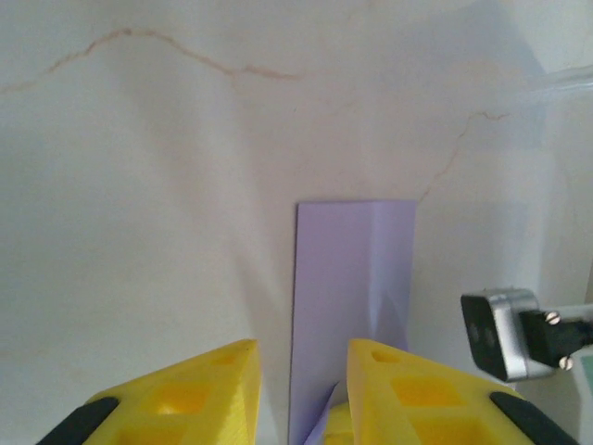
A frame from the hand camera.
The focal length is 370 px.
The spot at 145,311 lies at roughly 12.8 cm from the camera.
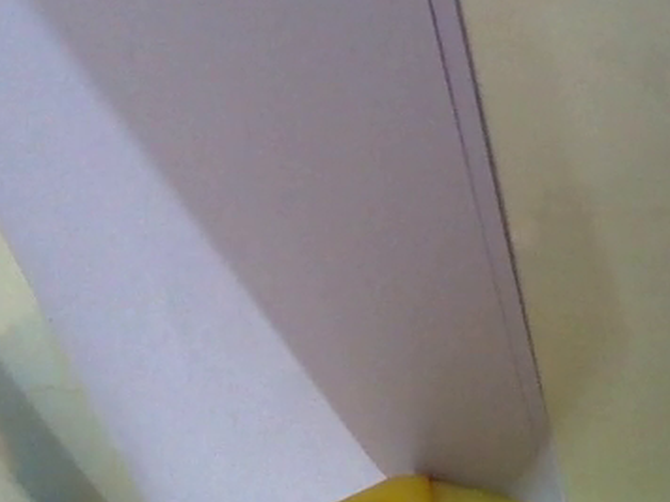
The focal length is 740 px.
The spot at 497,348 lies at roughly 7.1 cm from the camera.
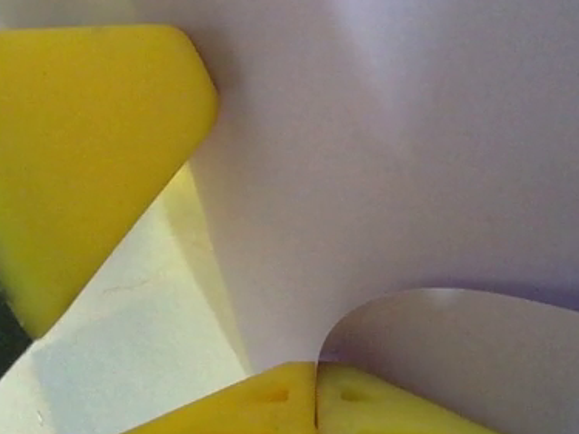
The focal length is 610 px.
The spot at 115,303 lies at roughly 15.7 cm from the camera.
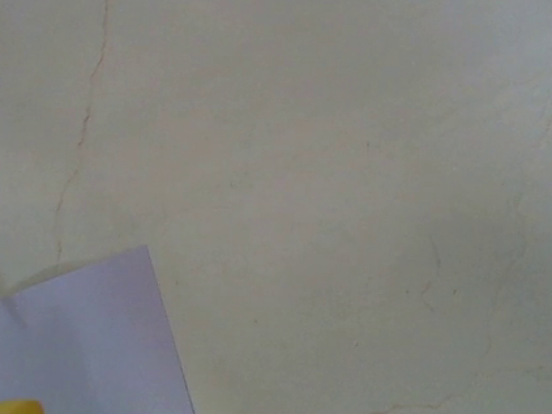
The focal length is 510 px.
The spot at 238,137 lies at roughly 17.9 cm from the camera.
